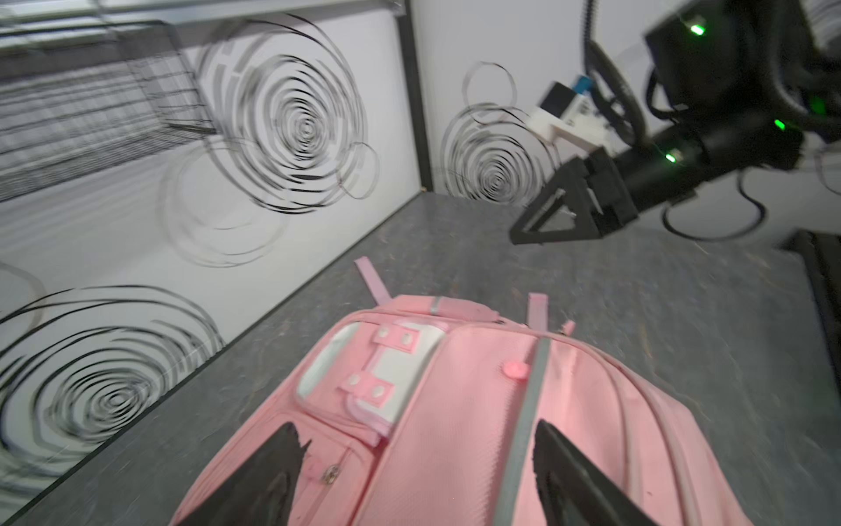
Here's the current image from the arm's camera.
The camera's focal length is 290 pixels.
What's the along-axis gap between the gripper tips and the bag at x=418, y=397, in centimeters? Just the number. 11.7
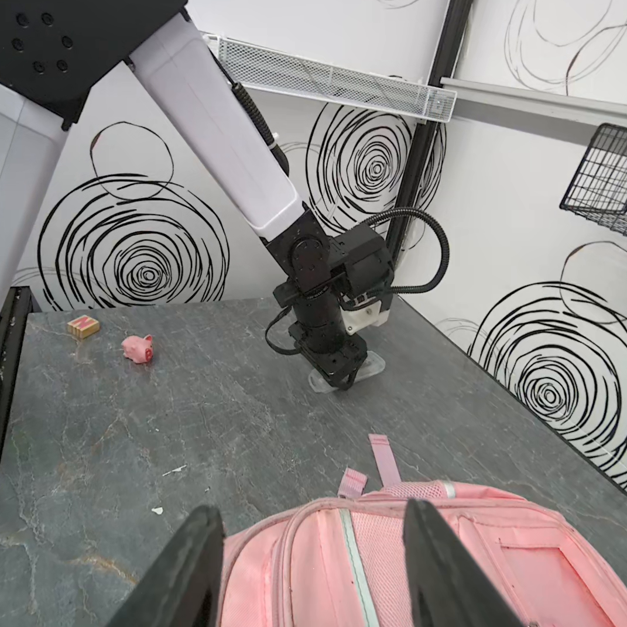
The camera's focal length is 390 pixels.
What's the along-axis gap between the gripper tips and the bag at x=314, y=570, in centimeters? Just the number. 8.3
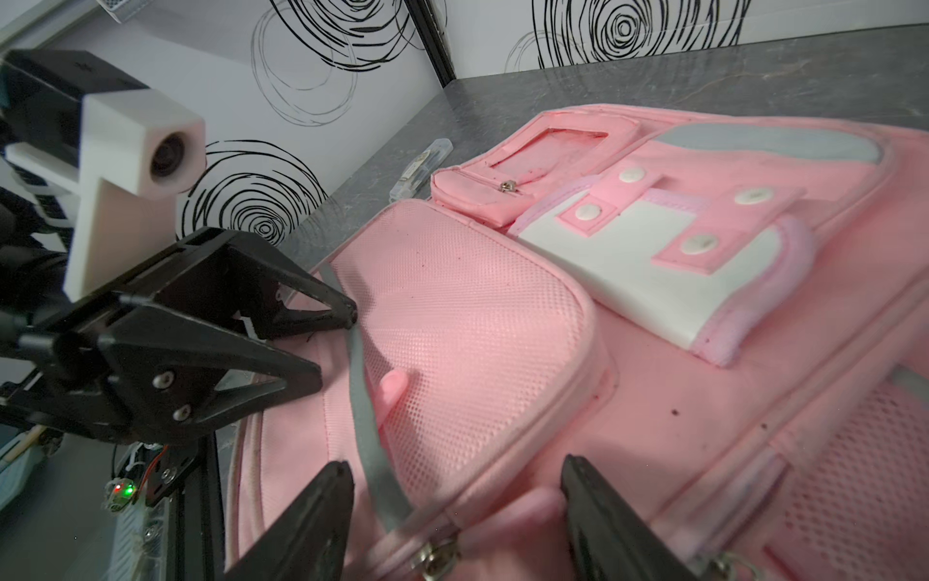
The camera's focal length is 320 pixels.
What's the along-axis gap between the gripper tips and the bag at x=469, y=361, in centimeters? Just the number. 4.5
